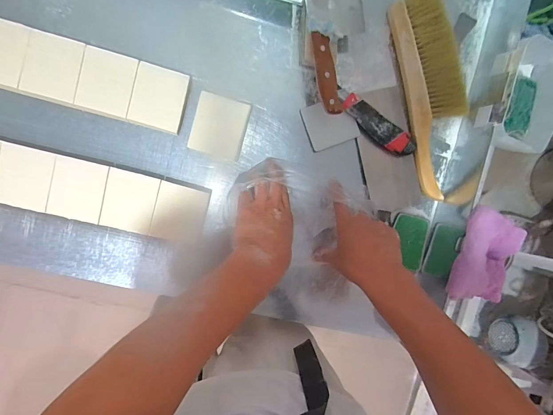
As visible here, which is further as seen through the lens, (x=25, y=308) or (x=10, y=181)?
(x=25, y=308)

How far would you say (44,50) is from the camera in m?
0.478

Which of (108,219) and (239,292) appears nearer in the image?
(239,292)

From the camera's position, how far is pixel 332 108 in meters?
0.496

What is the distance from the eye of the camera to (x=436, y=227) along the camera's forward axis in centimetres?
60.3

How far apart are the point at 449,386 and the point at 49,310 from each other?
1479 mm

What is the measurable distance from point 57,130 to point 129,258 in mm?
226

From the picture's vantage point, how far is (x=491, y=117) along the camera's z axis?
496mm

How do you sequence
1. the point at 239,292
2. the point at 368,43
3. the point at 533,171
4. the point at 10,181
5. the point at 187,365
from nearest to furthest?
the point at 187,365
the point at 239,292
the point at 10,181
the point at 368,43
the point at 533,171

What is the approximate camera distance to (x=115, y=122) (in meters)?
0.508

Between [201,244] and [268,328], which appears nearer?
[201,244]

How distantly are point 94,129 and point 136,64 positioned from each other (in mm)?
119

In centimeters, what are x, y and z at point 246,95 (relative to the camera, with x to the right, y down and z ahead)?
(-4.9, -18.2, 53.1)

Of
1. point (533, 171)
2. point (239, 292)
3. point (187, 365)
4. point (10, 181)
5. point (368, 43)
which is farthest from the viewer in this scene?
point (533, 171)

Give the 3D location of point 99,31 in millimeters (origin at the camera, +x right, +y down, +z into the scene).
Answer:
(-274, -271, 502)

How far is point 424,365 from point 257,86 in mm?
456

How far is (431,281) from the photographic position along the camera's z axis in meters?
0.581

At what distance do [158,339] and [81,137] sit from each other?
376mm

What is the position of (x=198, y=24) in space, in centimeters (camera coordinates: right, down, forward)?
(-12.5, -29.0, 51.7)

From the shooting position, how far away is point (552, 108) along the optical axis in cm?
51.5

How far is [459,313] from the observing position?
150.4cm

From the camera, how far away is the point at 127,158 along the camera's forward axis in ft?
1.698

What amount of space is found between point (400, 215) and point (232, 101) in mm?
352
